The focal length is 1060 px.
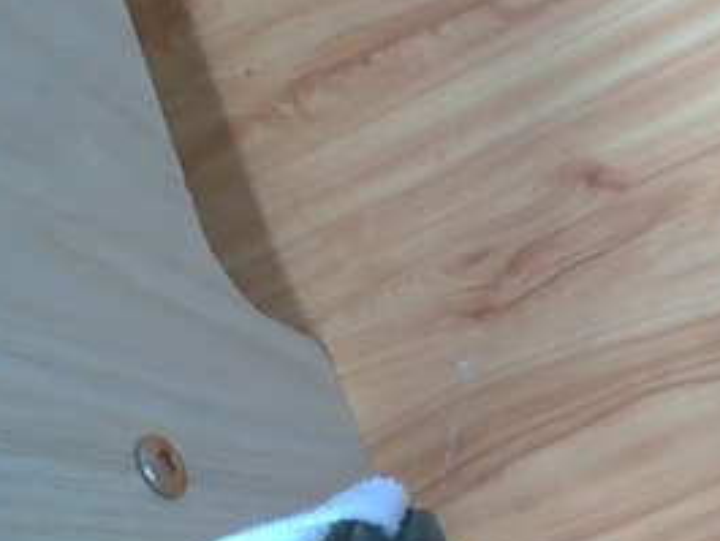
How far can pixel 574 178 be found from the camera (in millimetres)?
275

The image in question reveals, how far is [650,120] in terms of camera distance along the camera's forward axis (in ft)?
0.889

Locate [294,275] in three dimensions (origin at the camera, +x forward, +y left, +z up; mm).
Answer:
(305, 18, -2)

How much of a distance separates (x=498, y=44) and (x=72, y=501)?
7.32 inches

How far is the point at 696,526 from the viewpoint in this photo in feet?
0.771

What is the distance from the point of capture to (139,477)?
7.09 inches

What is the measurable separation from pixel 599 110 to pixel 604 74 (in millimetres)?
10

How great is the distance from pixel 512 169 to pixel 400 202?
0.033m

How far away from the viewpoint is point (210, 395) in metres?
0.219

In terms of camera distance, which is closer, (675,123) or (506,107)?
(675,123)

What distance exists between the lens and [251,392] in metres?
0.237

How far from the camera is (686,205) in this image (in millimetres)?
260

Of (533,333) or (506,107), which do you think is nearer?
(533,333)

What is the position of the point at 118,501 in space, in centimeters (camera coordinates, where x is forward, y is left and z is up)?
(17.1, 3.9, -3.8)

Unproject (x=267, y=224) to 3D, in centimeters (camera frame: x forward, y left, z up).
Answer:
(31.4, 2.6, 1.3)

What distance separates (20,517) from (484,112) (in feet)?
0.600

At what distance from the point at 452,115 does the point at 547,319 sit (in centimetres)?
6.6

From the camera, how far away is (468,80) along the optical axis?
29.9 centimetres

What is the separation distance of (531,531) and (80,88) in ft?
0.478

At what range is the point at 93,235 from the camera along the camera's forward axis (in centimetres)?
21.3
